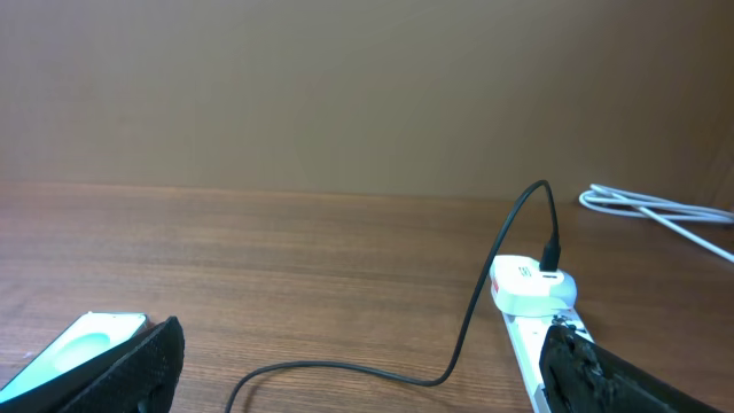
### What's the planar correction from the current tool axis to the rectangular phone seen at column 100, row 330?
The gripper should go 24.2 centimetres left and 17.3 centimetres down.

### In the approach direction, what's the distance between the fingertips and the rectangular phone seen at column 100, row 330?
18.6 centimetres ahead.

